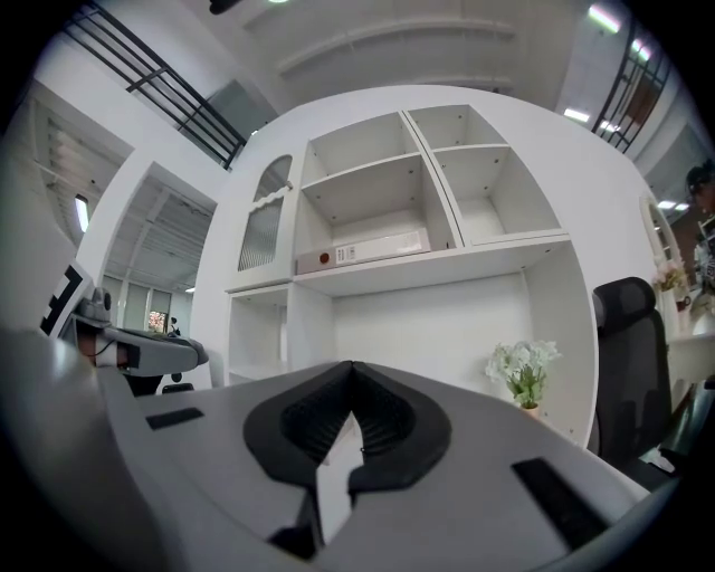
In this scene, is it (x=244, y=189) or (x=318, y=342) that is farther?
(x=244, y=189)

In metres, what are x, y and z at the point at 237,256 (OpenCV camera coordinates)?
(-0.413, -0.093, 0.518)

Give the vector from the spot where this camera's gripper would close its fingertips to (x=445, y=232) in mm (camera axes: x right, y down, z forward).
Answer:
(225, -175, 269)

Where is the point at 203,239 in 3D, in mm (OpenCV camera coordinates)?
(-1873, -535, 1639)

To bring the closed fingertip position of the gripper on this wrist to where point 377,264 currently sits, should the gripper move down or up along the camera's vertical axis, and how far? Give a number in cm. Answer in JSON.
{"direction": "up", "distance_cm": 9.3}

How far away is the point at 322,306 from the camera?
55.4 cm

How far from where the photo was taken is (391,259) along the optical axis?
350 mm

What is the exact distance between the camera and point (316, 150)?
64.1 cm

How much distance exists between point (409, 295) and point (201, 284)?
1.486 metres

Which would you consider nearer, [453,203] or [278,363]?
[453,203]

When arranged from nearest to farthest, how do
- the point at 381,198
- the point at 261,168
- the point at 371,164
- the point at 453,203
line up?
the point at 453,203 < the point at 371,164 < the point at 381,198 < the point at 261,168

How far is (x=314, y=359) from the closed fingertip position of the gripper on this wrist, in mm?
404

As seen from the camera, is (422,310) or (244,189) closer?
(422,310)

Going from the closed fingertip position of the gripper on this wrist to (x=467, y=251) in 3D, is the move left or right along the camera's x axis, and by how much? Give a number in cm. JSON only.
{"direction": "right", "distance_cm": 23.2}

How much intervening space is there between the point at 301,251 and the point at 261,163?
54.31 inches

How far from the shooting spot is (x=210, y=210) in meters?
1.447

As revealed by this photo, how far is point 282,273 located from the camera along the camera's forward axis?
1.380 ft

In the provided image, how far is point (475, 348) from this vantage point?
45.1 centimetres

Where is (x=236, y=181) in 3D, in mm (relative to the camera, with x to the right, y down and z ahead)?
(-1182, -1006, 1321)

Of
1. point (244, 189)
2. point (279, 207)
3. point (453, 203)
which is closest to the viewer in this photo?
point (453, 203)

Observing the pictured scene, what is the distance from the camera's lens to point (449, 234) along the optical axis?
340 mm

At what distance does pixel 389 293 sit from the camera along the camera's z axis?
587 millimetres

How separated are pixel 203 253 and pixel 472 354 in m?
1.920

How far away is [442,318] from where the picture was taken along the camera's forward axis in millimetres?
508

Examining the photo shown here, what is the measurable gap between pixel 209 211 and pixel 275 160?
1545 millimetres

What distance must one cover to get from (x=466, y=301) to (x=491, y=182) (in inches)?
17.29

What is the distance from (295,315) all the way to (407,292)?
1.210ft
